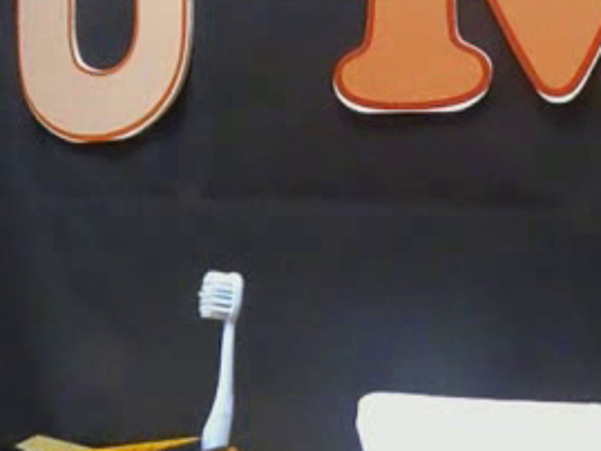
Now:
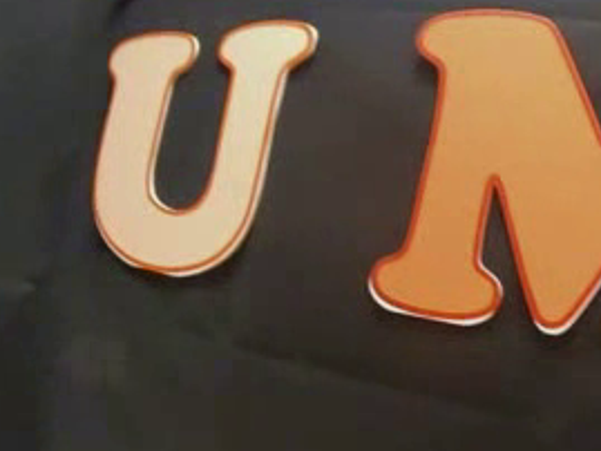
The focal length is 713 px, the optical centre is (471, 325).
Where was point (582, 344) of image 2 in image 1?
[600, 111]
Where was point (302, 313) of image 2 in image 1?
[269, 142]
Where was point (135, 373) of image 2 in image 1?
[110, 259]
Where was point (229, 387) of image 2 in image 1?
[212, 247]
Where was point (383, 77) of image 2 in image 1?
out of view
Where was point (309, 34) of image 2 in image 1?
out of view
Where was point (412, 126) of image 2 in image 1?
out of view
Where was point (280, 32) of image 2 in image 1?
out of view
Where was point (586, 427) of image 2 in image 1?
out of view
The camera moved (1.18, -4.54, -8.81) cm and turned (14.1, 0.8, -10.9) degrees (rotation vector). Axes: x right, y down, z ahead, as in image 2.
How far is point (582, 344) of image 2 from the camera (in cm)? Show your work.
Match in image 1: (600, 111)
Lens distortion: too large to triangulate
Depth ≈ 57.4 cm
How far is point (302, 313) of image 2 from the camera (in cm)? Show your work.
Match in image 1: (269, 142)
Lens distortion: too large to triangulate
Depth ≈ 66.1 cm
